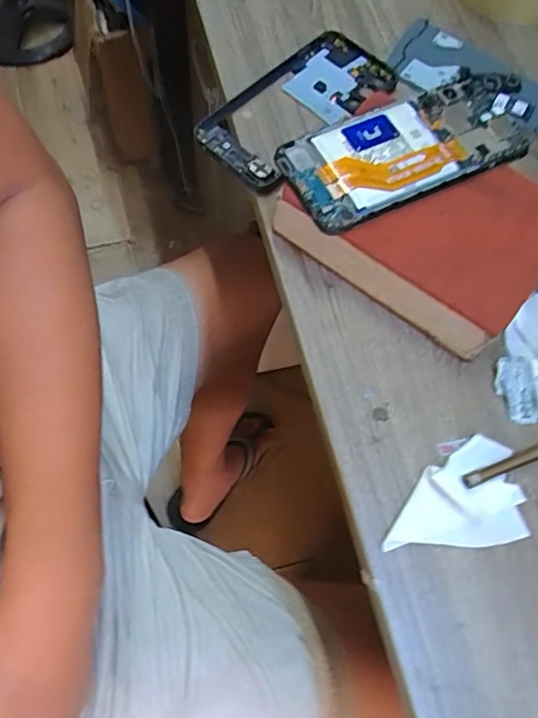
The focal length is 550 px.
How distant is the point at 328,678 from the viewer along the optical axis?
0.413 metres

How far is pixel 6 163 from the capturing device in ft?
0.991

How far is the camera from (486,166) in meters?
0.368

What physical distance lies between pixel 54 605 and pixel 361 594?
308mm

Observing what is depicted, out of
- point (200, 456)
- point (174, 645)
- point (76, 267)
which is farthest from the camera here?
point (200, 456)

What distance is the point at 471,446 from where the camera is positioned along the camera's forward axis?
332mm

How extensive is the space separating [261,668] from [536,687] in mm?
202

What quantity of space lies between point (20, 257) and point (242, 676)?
0.334 m

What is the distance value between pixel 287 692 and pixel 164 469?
0.701 metres

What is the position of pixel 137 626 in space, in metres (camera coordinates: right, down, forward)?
(-0.104, 0.210, 0.411)

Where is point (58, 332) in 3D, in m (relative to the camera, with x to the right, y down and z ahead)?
(-0.124, -0.015, 0.316)

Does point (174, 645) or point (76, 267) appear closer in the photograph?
point (76, 267)

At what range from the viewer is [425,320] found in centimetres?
35.3

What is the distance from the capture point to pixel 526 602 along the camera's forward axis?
0.298 metres

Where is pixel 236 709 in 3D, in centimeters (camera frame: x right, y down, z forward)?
(-2.4, 25.9, 38.6)

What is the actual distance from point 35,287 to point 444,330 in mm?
247

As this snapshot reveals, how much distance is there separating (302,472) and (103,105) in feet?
3.031

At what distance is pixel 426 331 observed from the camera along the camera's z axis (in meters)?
0.358

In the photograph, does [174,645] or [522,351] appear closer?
[522,351]

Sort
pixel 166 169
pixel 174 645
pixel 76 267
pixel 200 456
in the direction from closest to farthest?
pixel 76 267
pixel 174 645
pixel 200 456
pixel 166 169

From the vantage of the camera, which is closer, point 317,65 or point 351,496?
point 351,496

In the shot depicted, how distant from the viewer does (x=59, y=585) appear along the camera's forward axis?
0.915 ft

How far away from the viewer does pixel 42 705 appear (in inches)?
10.20
